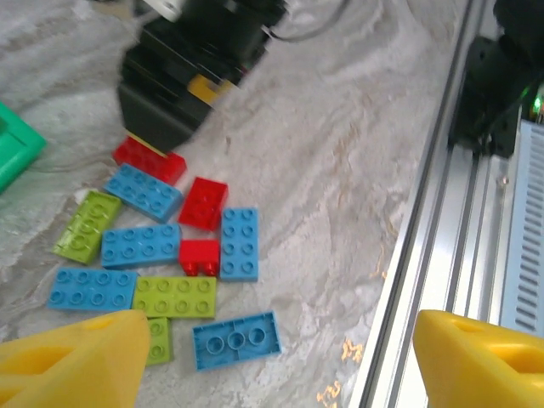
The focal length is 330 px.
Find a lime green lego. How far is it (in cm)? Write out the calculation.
Position in the image: (78, 244)
Edges: (71, 258), (104, 194)
Size in the image = sqrt((104 - 71)**2 + (258 - 194)**2) = 72 px
Real size ~ 6.3 cm
Distance from the camera = focal length * real size / size in the image = 330 * 6.3 / 72 = 28.9 cm
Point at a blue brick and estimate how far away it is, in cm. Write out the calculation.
Position in the image: (225, 343)
Edges: (195, 349), (277, 333)
Size in the image = sqrt((277 - 195)**2 + (349 - 333)**2) = 84 px
Real size ~ 6.3 cm
Distance from the camera = focal length * real size / size in the image = 330 * 6.3 / 84 = 24.8 cm
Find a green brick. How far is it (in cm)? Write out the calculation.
Position in the image: (159, 326)
Edges: (159, 318), (159, 363)
Size in the image = 363 - 318 = 45 px
Real size ~ 3.2 cm
Distance from the camera = focal length * real size / size in the image = 330 * 3.2 / 45 = 23.5 cm
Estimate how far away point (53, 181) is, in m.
0.322
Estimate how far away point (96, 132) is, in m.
0.352
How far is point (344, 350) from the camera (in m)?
0.273
